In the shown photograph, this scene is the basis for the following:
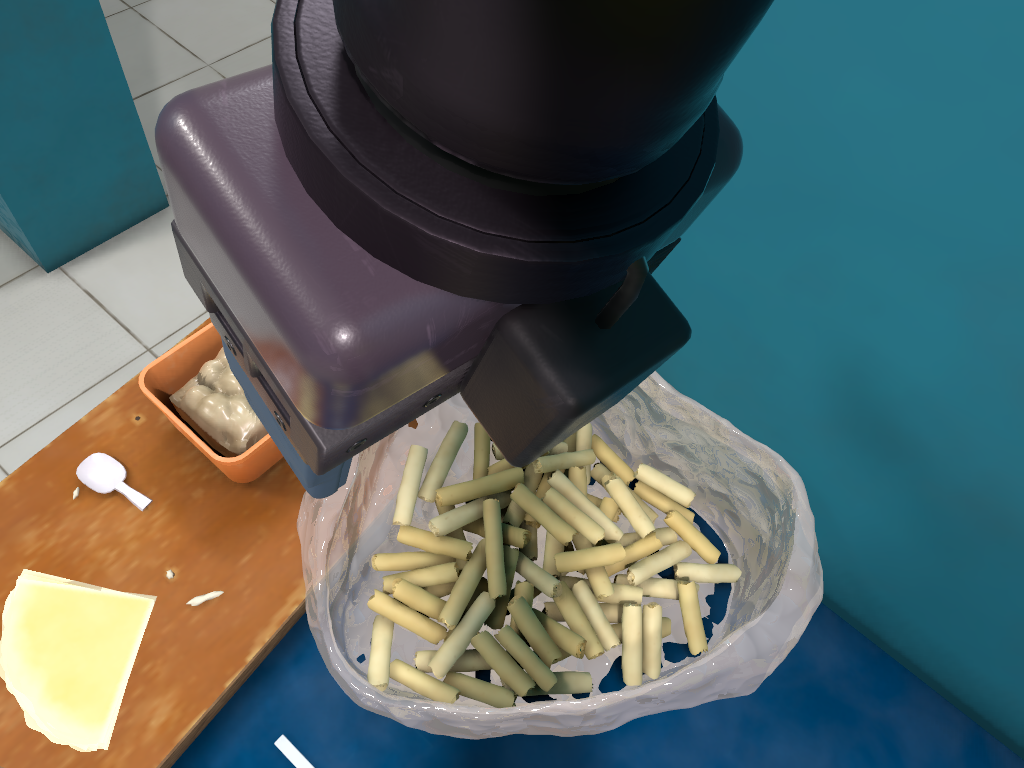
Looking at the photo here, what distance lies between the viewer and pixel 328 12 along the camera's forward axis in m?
0.102

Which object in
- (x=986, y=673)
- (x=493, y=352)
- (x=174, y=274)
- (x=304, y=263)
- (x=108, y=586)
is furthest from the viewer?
(x=174, y=274)

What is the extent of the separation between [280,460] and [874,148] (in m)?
0.363

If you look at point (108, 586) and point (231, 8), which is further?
point (231, 8)

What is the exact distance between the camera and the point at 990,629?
0.403 meters

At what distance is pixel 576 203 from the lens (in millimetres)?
102

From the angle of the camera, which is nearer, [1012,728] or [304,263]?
[304,263]

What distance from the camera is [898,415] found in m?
0.354

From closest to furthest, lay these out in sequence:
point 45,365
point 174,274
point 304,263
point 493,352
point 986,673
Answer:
point 304,263 < point 493,352 < point 986,673 < point 45,365 < point 174,274

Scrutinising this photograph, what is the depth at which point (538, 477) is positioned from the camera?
0.475 meters

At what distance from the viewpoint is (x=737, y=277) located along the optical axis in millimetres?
366

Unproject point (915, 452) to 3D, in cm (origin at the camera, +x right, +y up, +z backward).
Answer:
(20.2, -3.4, -36.1)

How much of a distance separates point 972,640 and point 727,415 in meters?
0.189

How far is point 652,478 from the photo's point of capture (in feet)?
1.595

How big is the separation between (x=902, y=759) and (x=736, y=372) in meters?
0.256

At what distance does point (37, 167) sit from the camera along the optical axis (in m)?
1.243

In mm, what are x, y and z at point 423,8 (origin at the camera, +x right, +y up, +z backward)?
(-9, 39, -75)

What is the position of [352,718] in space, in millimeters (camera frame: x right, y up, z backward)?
(-89, -186, -402)

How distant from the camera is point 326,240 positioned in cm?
10.3

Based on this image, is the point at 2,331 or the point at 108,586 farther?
the point at 2,331

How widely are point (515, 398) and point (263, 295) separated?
47 millimetres

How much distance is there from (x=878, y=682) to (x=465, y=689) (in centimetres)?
26.3

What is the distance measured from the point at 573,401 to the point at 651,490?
39.0 cm
